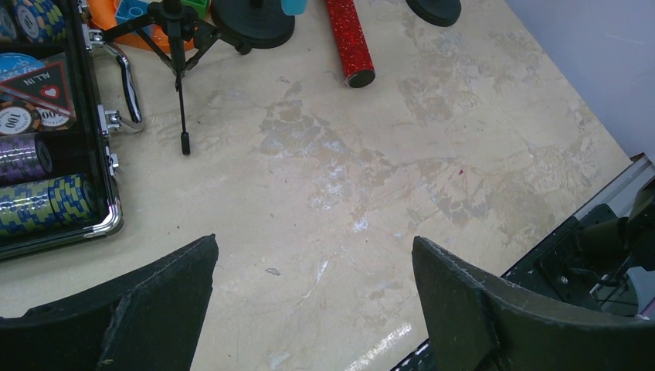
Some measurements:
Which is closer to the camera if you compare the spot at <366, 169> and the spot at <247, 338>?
Closer: the spot at <247, 338>
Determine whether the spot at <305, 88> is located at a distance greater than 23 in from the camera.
No
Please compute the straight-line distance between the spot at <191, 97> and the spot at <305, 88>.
About 5.5 in apart.
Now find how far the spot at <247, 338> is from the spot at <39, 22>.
Looks like 13.9 in.
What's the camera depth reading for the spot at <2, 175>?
Close to 10.0 in.
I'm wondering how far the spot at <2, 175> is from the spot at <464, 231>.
Best guess: 18.1 in.
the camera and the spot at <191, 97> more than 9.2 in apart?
Yes
